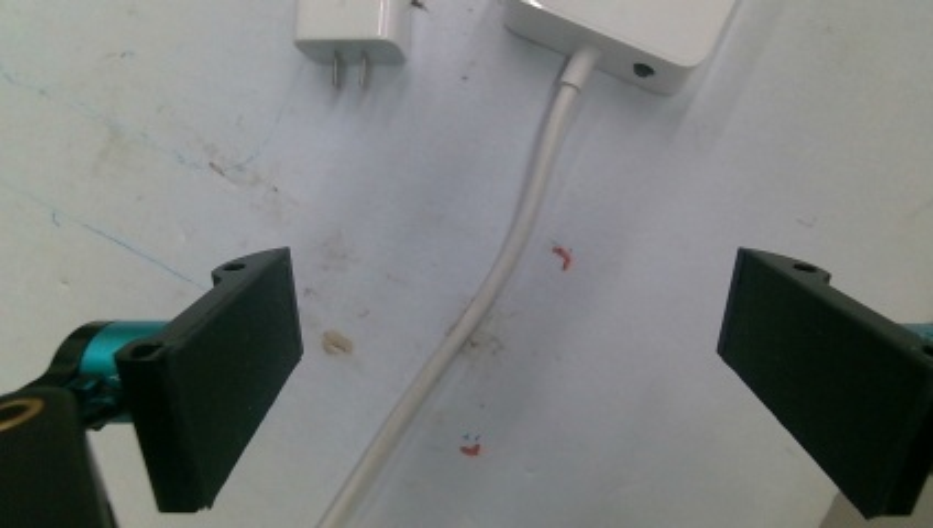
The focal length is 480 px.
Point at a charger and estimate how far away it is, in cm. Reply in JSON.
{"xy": [350, 31], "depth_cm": 20.1}
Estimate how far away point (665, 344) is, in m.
0.206
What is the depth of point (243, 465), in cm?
23.0
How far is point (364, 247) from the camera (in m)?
0.224
